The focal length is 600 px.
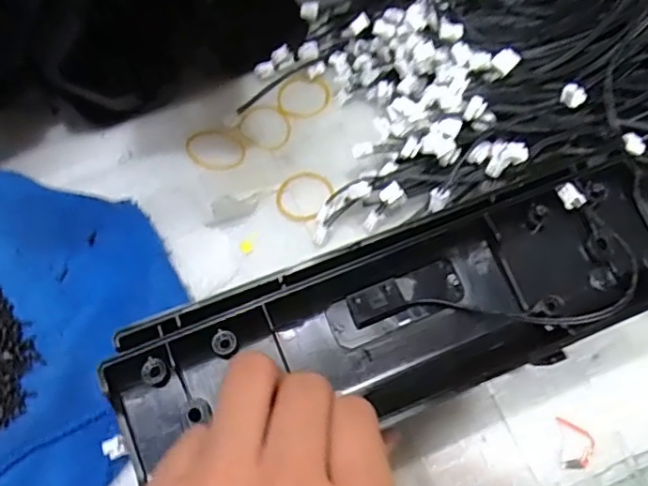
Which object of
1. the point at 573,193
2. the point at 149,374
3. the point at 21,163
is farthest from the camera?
the point at 21,163

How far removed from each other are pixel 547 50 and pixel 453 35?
49 mm

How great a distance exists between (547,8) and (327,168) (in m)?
0.147

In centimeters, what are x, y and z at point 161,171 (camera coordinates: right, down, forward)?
(-9.0, -3.9, 32.9)

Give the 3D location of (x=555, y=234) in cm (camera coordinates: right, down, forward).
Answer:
(10.5, -0.4, 27.2)

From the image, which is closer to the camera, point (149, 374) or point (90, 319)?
point (149, 374)

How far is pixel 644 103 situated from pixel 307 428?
0.237 m

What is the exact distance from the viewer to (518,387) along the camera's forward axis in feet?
0.908

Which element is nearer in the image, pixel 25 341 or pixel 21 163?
pixel 25 341

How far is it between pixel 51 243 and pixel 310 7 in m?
0.193

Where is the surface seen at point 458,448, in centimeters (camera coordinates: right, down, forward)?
(6.0, 9.1, 26.6)

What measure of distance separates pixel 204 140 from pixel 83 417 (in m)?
0.157

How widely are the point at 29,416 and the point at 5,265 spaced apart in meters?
0.078

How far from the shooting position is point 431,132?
11.35 inches

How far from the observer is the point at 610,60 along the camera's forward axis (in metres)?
0.290

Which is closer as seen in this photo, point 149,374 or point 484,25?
point 149,374

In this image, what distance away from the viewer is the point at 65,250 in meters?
0.305

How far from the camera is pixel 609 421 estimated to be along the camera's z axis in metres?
0.271

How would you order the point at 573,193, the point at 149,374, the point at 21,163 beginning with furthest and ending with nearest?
the point at 21,163 > the point at 573,193 > the point at 149,374

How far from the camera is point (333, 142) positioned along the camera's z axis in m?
0.336

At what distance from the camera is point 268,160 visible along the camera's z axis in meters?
0.331

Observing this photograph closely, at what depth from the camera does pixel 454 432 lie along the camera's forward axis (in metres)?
0.269

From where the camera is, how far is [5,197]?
307 mm
